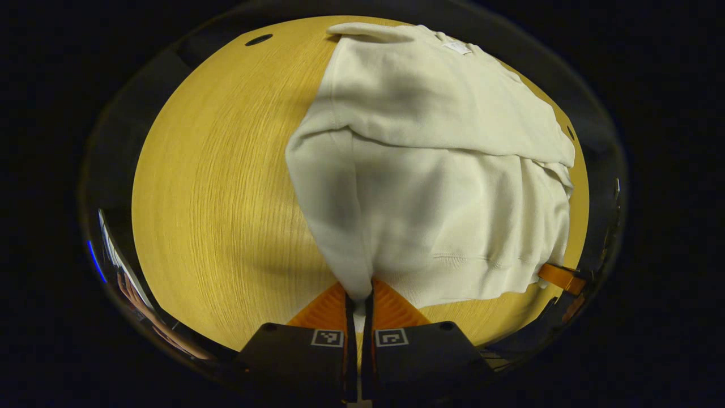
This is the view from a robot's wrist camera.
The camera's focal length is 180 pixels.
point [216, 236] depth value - 146 mm
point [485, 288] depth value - 153 mm
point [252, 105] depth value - 134 mm
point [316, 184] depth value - 134 mm
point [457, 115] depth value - 126 mm
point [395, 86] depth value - 124 mm
